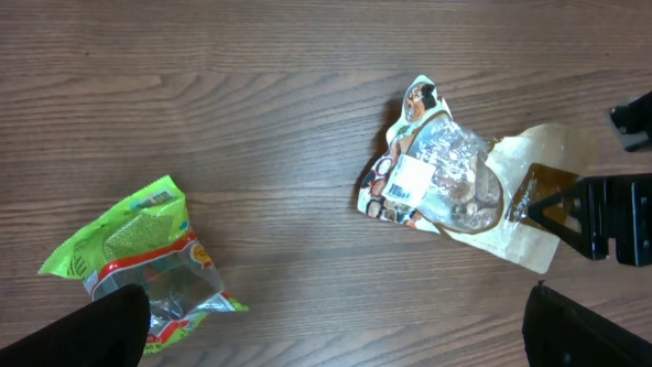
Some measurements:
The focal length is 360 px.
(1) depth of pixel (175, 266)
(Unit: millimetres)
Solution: 325
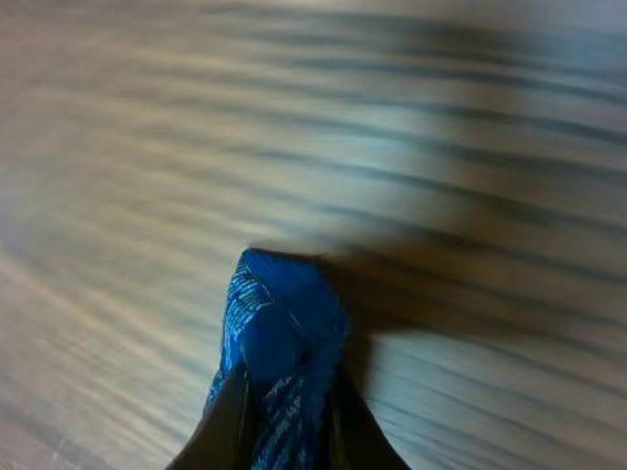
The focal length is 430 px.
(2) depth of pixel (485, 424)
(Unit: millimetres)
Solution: 107
